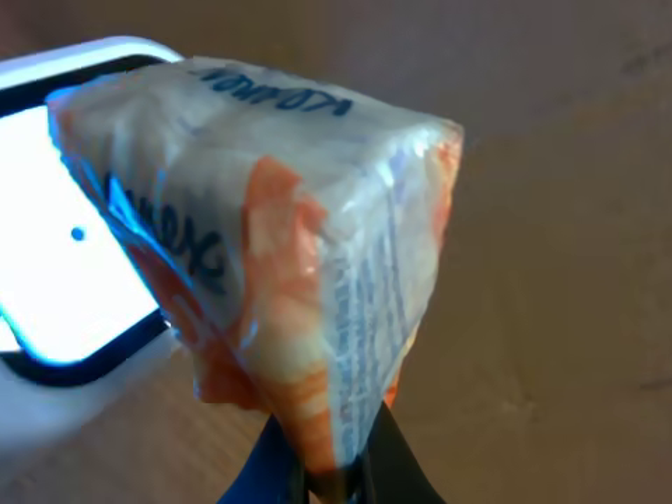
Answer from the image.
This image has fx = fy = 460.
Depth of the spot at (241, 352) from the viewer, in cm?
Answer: approx. 6.3 centimetres
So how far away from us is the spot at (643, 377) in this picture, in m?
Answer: approx. 0.209 metres
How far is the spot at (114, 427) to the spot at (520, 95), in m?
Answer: approx. 0.202 metres
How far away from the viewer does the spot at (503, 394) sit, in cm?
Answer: approx. 24.1 centimetres
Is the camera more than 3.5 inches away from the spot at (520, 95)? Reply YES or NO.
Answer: YES
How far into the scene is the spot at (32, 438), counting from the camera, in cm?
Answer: approx. 11.1 centimetres
